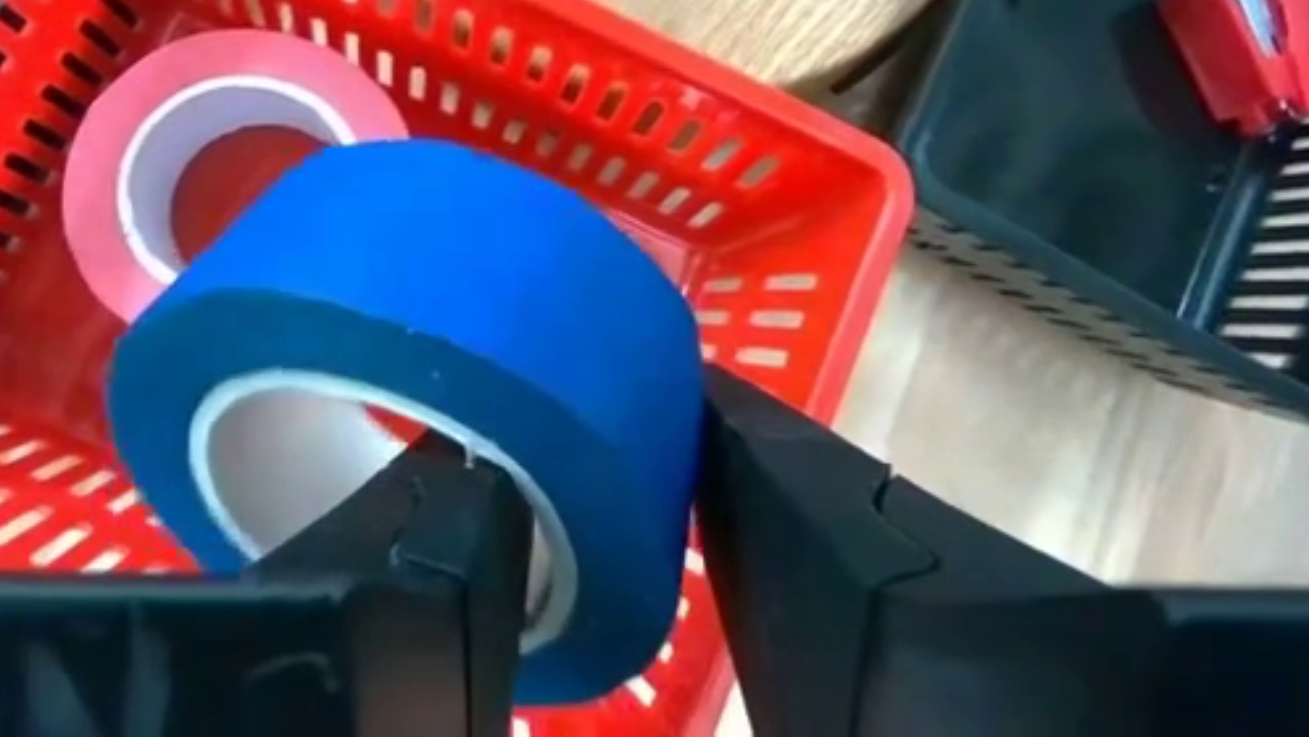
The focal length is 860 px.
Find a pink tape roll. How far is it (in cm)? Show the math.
Location: (246, 82)
Opposite edges: (67, 236), (335, 54)
Span in the image = √((335 − 67)² + (236 − 54)²) = 324 px
Actual span ≈ 5.7 cm
Depth = focal length × actual span / span in the image = 860 × 5.7 / 324 = 15.1 cm
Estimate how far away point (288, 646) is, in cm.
3.5
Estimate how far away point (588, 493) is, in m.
0.077
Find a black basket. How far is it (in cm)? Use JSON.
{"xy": [1175, 238], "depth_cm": 19.5}
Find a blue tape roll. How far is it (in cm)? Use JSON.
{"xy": [420, 285], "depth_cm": 7.5}
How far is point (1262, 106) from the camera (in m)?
0.188
